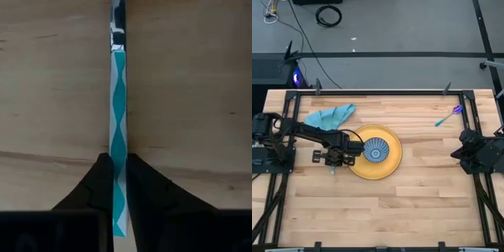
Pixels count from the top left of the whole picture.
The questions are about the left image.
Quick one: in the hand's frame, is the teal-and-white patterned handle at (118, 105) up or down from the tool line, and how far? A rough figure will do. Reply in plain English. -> 3 centimetres up.
